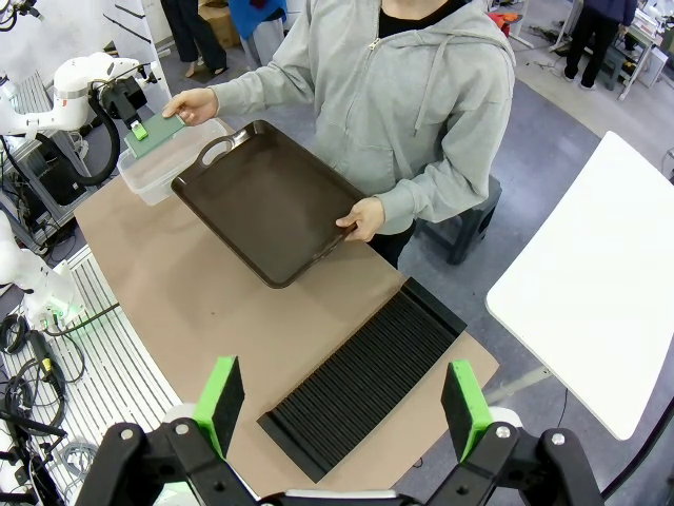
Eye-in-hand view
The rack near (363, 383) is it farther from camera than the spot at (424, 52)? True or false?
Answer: True.
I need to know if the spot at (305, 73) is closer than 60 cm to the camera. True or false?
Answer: False.
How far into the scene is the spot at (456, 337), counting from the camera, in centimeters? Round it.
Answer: Approximately 84 cm.
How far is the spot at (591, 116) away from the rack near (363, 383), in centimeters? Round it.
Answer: Approximately 339 cm.
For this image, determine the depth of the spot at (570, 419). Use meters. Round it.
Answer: Approximately 1.55 m.
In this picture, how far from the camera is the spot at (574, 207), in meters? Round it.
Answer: Approximately 1.07 m.
